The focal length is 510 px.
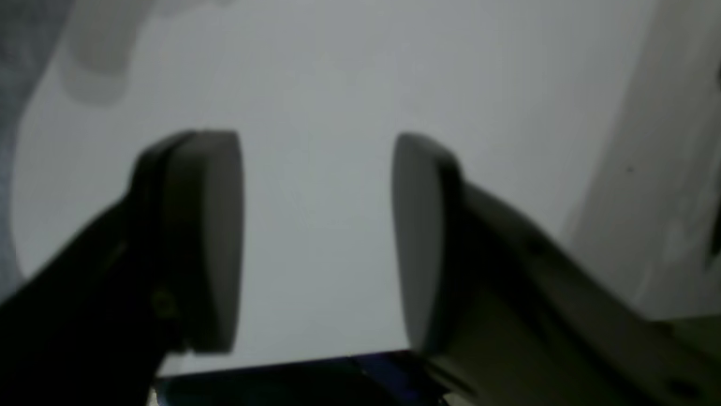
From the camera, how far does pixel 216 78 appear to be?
0.171m

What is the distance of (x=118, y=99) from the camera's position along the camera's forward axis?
0.496 feet

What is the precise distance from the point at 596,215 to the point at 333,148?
246 mm

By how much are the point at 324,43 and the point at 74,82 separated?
0.300 feet

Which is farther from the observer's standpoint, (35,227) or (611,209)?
(611,209)

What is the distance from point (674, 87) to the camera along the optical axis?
40.5 cm

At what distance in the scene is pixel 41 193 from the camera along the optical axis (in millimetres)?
144

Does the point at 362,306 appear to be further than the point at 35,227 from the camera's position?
Yes

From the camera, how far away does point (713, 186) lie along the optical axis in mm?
503

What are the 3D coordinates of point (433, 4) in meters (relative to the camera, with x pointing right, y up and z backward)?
(0.031, 0.086, -0.228)

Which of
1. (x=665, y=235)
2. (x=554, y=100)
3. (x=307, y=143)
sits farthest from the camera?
(x=665, y=235)

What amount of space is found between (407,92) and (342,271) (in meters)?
0.085

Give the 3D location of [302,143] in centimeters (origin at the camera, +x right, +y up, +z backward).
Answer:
(-2.3, 2.3, -20.2)

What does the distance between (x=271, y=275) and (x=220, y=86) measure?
7.7 cm

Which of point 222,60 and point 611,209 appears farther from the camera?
point 611,209

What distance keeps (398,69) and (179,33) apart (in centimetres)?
9.8

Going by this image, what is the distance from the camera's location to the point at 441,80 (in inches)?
9.58

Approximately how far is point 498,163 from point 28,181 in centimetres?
22.7

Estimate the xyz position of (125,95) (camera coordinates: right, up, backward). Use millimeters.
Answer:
(-72, 33, -152)

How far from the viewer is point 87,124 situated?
14.7cm

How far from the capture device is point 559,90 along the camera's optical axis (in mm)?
310

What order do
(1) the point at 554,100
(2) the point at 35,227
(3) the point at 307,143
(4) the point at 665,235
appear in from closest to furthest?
(2) the point at 35,227
(3) the point at 307,143
(1) the point at 554,100
(4) the point at 665,235

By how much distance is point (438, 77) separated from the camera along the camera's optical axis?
242mm
